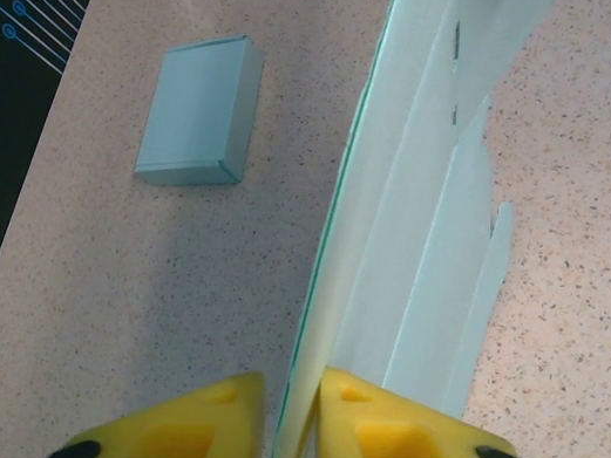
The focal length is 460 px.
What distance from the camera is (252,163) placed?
1.527ft

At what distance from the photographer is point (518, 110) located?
397 mm

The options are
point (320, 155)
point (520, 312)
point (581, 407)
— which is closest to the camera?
point (581, 407)

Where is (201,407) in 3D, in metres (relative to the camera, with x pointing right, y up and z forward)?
(-0.017, -0.029, 0.073)

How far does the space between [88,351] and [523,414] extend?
0.39 meters

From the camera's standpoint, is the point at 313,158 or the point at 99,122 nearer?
the point at 313,158

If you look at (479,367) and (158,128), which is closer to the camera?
(479,367)

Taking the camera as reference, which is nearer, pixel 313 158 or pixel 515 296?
pixel 515 296

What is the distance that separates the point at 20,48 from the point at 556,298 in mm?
654

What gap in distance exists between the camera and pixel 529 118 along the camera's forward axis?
0.39 metres

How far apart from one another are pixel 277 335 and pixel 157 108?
269 millimetres

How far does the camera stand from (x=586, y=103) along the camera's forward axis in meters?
0.38

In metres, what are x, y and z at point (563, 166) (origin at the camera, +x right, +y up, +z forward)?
(0.203, 0.049, 0.369)

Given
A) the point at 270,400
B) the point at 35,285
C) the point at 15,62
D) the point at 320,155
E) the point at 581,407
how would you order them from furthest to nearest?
the point at 15,62
the point at 35,285
the point at 320,155
the point at 270,400
the point at 581,407

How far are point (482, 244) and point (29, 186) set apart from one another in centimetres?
53.6

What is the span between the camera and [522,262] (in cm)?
35.5

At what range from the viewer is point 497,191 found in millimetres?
379

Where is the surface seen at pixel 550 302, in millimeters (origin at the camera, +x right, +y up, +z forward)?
(178, -54, 339)

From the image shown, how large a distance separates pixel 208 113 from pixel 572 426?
1.298 ft

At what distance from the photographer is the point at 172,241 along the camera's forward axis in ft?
1.52

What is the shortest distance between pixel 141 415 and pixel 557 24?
18.55 inches

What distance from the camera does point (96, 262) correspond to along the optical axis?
48.5 centimetres

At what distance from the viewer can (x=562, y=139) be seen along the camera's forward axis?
1.235 feet
